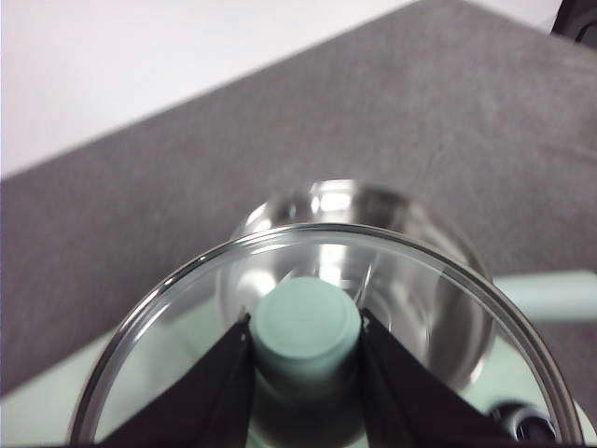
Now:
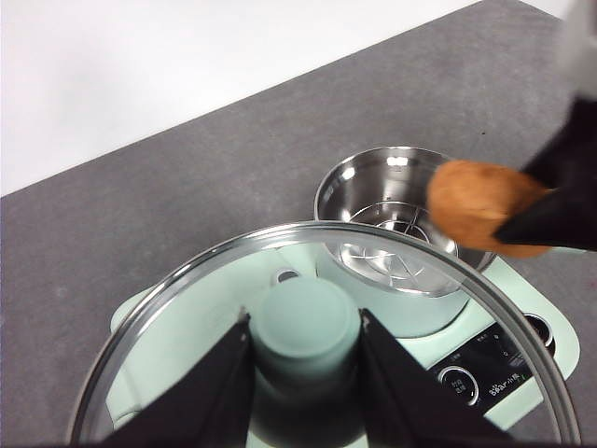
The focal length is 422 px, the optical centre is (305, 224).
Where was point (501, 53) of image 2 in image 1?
[449, 54]
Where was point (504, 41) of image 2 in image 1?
[451, 40]
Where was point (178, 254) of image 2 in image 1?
[47, 342]
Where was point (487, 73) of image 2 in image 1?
[436, 77]
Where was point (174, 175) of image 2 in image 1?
[50, 225]
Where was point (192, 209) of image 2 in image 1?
[71, 273]
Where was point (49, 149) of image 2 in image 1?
out of view
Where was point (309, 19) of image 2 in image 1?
[222, 18]
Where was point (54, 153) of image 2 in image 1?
out of view
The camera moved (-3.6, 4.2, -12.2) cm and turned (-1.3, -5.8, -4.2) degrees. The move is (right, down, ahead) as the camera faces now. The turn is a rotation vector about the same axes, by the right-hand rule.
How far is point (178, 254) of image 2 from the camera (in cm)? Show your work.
Same point in image 1: (47, 342)
Lens distortion: small
Corrected for the turn = (47, 342) rotated by (1.3, 5.8, 4.2) degrees = (97, 309)
Parallax in x = 97 - 178 = -81 px
Pixels from centre = 97 - 305 = -208 px
Depth = (focal length * move right - pixels from centre * move ahead) / parallax = (422 * (-3.6) - (-208) * (-12.2)) / (-81) = (-1519.2 - 2537.6) / (-81) = -4056.8 / (-81) = 50.1 cm
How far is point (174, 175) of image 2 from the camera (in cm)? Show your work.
Same point in image 1: (50, 225)
Lens distortion: small
Corrected for the turn = (50, 225) rotated by (1.3, 5.8, 4.2) degrees = (106, 199)
Parallax in x = 106 - 174 = -68 px
Pixels from centre = 106 - 305 = -199 px
Depth = (focal length * move right - pixels from centre * move ahead) / parallax = (422 * (-3.6) - (-199) * (-12.2)) / (-68) = (-1519.2 - 2427.8) / (-68) = -3947 / (-68) = 58.0 cm
